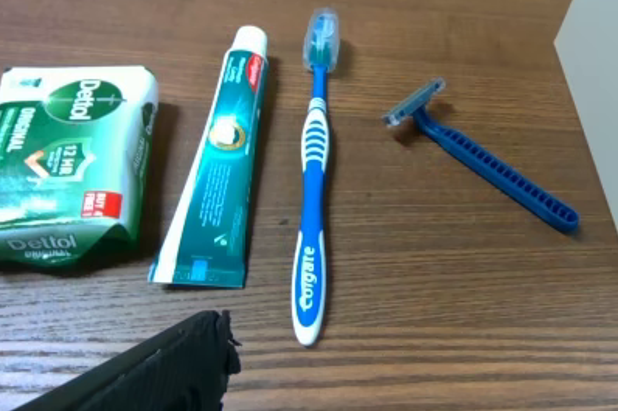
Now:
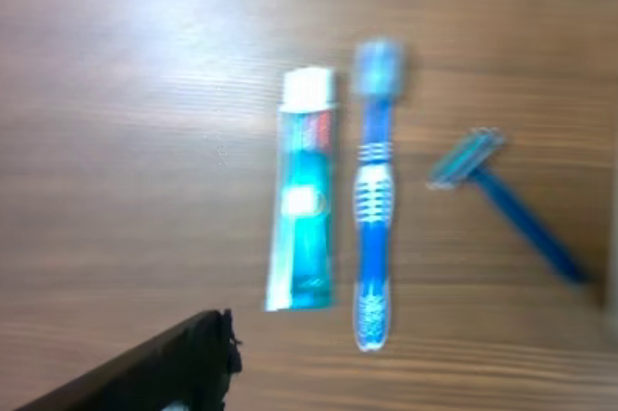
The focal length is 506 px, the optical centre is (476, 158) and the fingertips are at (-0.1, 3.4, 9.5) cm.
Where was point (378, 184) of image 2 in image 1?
[315, 123]
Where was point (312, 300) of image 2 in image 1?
[207, 272]
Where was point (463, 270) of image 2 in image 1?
[425, 232]
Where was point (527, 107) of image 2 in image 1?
[461, 85]
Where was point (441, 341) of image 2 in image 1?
[410, 331]
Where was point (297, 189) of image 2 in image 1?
[220, 119]
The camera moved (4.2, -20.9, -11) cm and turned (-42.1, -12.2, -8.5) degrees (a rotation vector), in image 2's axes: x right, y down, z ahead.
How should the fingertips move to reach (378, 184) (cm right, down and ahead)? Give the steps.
In image 1: (315, 123)
Lens distortion: small
Without the rotation = (315, 123) rotated by (42.1, 12.2, 8.5) degrees = (434, -380)
Disparity in y = -380 - 184 = -564 px
Pixels from centre = -380 - 158 = -538 px
Depth = (focal length * move down - pixels from centre * move ahead) / disparity = (506 * (-20.9) - (-538) * (-11)) / (-564) = (-10575.4 - 5918) / (-564) = -16493.4 / (-564) = 29.2 cm
Right of the camera = (x - centre x) * depth / focal length = (378 - 476) * 29.2 / 506 = -5.7 cm
Down from the camera = (y - centre y) * depth / focal length = (184 - 158) * 29.2 / 506 = 1.5 cm
From the fingertips = (right, down, depth) - fingertips = (-5.7, 1.5, 29.2) - (-0.1, 3.4, 9.5) = (-5.6, -1.9, 19.7) cm
Would closing now pinch that exact spot? no
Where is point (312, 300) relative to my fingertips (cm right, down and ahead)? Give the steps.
In image 1: (207, 272)
Lens distortion: small
Without the rotation = (207, 272) rotated by (42.1, 12.2, 8.5) degrees = (324, -158)
Disparity in y = -158 - 300 = -458 px
Pixels from centre = -158 - 158 = -316 px
Depth = (focal length * move down - pixels from centre * move ahead) / disparity = (506 * (-20.9) - (-316) * (-11)) / (-458) = (-10575.4 - 3476) / (-458) = -14051.4 / (-458) = 30.7 cm
Right of the camera = (x - centre x) * depth / focal length = (312 - 476) * 30.7 / 506 = -10.0 cm
Down from the camera = (y - centre y) * depth / focal length = (300 - 158) * 30.7 / 506 = 8.6 cm
From the fingertips = (right, down, depth) - fingertips = (-10.0, 8.6, 30.7) - (-0.1, 3.4, 9.5) = (-9.9, 5.2, 21.2) cm
Would closing now pinch that exact spot? no
